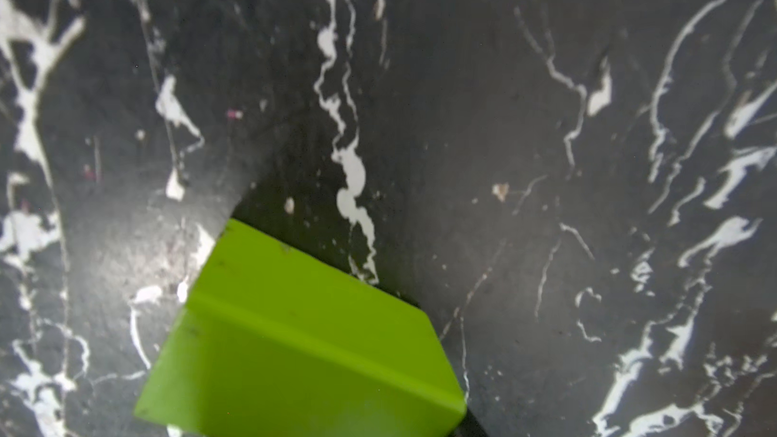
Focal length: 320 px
gripper-frame in-plane fingertip move to the green block = Left 14mm; up 36mm.
